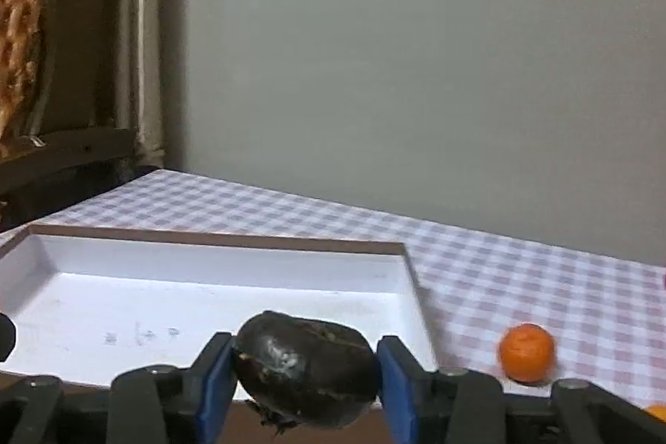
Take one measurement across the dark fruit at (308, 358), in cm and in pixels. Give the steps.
Actual span ~ 2.6 cm
Endpoints: (296, 424), (315, 320)
Span in the image = sqrt((315 - 296)**2 + (424 - 320)**2) = 106 px
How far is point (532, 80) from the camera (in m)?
0.562
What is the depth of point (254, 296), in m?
0.441
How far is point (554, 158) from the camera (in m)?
0.573
